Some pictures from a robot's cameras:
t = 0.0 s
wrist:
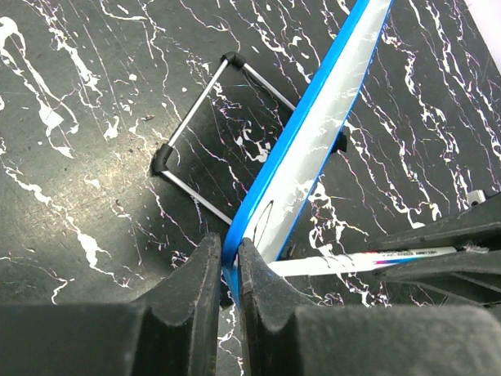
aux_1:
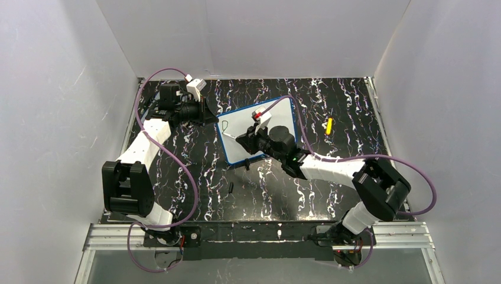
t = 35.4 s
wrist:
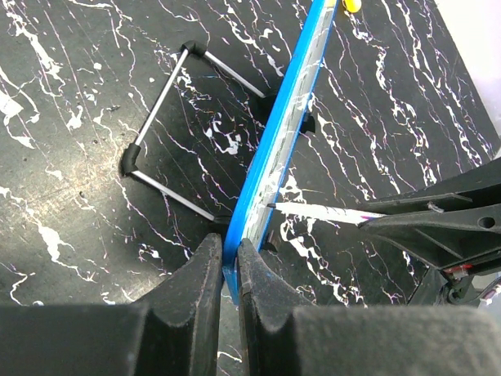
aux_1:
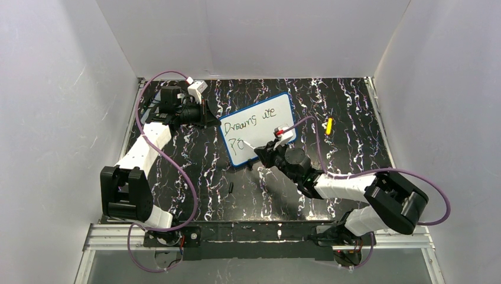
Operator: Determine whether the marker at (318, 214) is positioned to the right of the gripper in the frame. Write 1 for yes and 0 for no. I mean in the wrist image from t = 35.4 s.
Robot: 1
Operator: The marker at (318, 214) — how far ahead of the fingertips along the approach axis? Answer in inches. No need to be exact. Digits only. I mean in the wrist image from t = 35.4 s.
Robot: 3
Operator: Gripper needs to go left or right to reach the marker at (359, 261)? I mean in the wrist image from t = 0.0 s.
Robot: right
